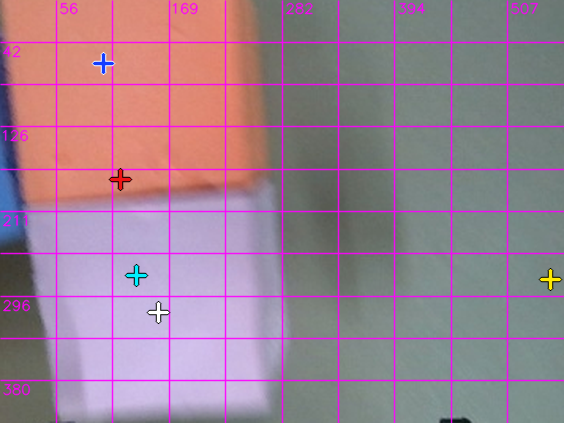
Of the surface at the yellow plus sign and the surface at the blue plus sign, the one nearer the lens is the surface at the blue plus sign.
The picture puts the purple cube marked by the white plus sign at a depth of 16.4 centimetres.
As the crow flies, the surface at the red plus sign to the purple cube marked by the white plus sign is 3.7 centimetres.
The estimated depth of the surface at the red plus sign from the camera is 16.2 centimetres.
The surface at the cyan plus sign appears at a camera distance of 16.4 centimetres.
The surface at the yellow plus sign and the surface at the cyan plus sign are 14.7 centimetres apart.
